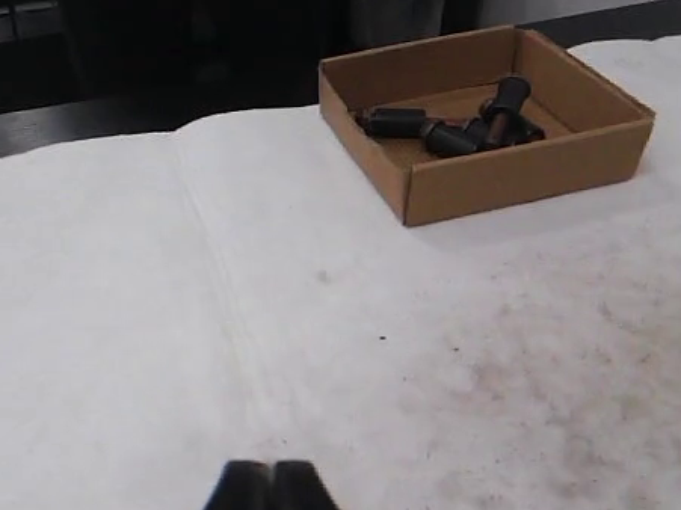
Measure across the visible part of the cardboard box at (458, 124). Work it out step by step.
Actual size ≈ 17.2 cm
Edges: (345, 147), (622, 92)
Apparent size = √((622 − 345)² + (147 − 92)²) = 282 px
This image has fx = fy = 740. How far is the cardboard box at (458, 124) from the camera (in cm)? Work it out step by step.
Distance = focal length × actual size ÷ apparent size = 740 × 17.2 ÷ 282 = 45.1 cm
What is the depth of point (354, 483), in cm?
30.2
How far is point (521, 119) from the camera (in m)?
0.48
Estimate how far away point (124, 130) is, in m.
0.55
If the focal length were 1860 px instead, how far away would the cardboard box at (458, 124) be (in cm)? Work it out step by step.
Distance = focal length × actual size ÷ apparent size = 1860 × 17.2 ÷ 282 = 113.4 cm
